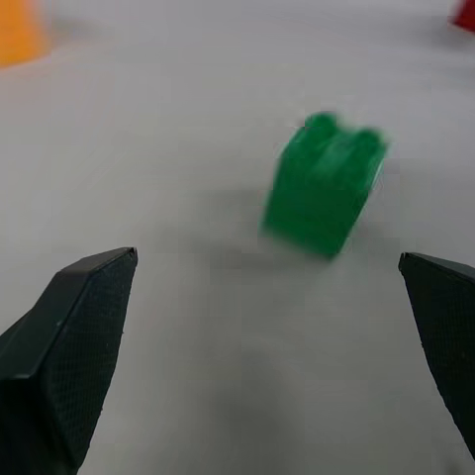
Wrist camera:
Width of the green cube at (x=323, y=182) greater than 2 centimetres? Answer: yes
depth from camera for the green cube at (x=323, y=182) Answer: About 130 millimetres from the camera.
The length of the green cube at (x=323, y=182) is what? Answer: It measures roughly 48 millimetres.
